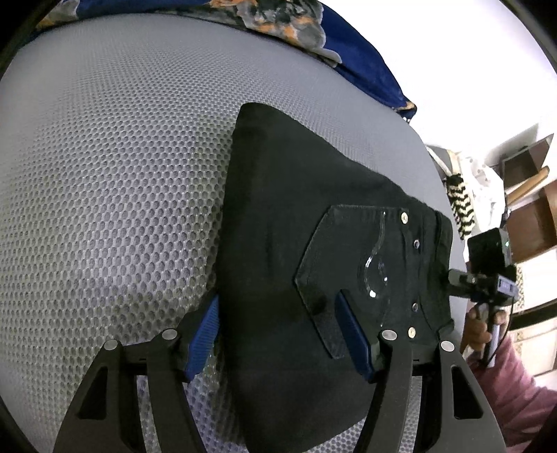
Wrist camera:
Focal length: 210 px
(1) Of the spot at pixel 323,101 and the spot at pixel 144,139, which lies nearer to the camera?
Solution: the spot at pixel 144,139
(2) What depth does the camera see the spot at pixel 364,60 at, in cm?
Solution: approximately 32.1 cm
(3) Roughly how much farther back than the spot at pixel 345,163 is the spot at pixel 407,101, in cm?
Solution: approximately 31.2 cm
(4) what depth is the spot at pixel 280,373 at
(Unit: cm)
Solution: approximately 10.1 cm
(5) Is the camera more than 20 cm away from the spot at pixel 332,383? Return a boolean.
Solution: false
